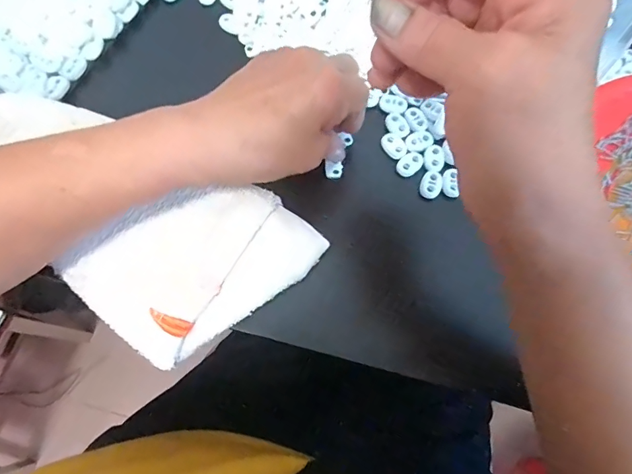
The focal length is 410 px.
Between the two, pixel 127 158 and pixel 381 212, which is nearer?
pixel 127 158

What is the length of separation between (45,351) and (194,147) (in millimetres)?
912

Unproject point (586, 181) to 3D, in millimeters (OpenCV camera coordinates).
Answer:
(101, -21, 155)

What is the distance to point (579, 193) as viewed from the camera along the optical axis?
155mm

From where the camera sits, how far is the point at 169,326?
0.260 metres

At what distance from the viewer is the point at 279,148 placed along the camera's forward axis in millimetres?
235

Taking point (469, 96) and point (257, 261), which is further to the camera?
point (257, 261)

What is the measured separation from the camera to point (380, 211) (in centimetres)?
32.1

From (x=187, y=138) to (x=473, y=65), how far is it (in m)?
0.144

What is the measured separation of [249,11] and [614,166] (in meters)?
0.322

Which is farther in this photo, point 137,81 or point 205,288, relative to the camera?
point 137,81

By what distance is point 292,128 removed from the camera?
0.757 ft

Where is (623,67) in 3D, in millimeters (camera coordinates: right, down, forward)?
(259, -143, 349)

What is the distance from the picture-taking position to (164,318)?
26.0 cm

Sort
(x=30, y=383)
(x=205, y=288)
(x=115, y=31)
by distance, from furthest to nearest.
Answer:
(x=30, y=383) → (x=115, y=31) → (x=205, y=288)

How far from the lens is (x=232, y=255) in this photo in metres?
0.272

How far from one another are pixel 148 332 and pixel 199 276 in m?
0.047

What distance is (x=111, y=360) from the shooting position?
0.971 meters

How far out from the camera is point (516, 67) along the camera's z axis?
14.4 centimetres

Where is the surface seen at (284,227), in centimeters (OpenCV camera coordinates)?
(-2.2, -0.7, 28.4)

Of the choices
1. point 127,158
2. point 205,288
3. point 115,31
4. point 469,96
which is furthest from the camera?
point 115,31

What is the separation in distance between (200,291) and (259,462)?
0.138m

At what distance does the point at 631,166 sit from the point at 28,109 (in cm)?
45.0
